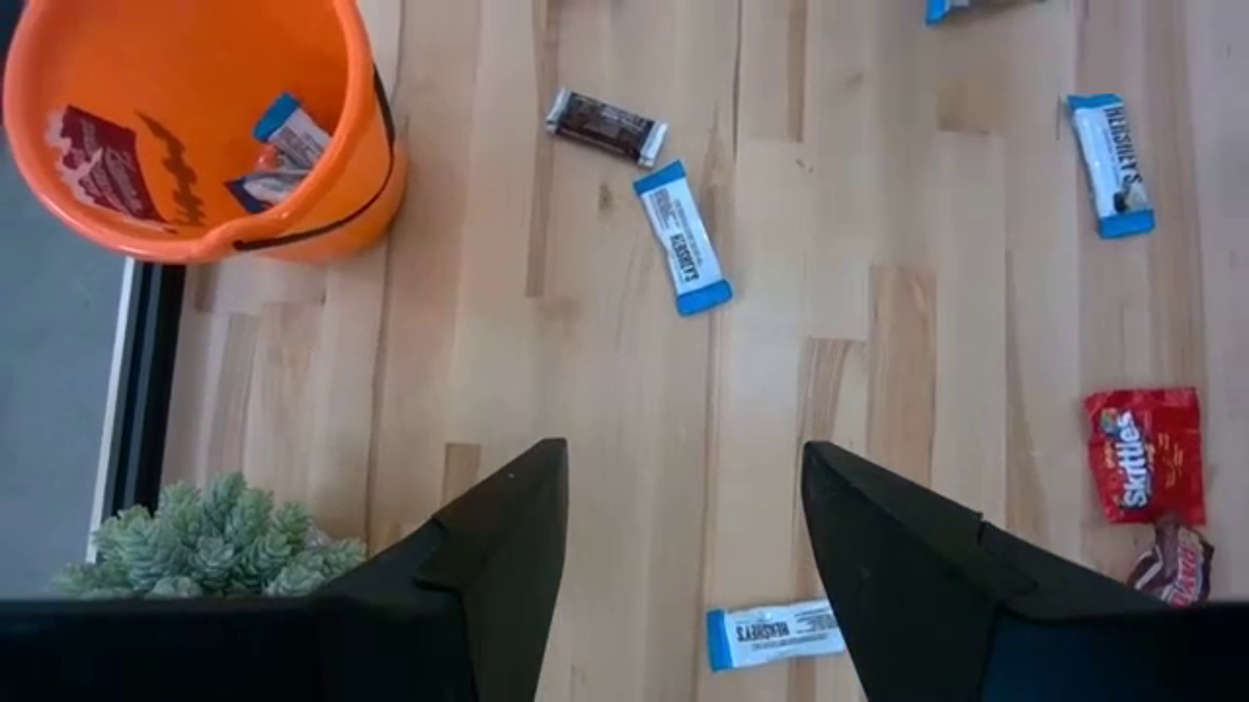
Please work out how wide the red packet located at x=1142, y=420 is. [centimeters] I'd put it at 6.9 cm.
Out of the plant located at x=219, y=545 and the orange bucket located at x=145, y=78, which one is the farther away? It would be the orange bucket.
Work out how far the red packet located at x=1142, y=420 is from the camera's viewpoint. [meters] About 0.387 m from the camera.
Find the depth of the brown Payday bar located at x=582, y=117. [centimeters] Approximately 41.5 cm.
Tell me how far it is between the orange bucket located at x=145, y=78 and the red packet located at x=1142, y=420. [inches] About 24.2 in.
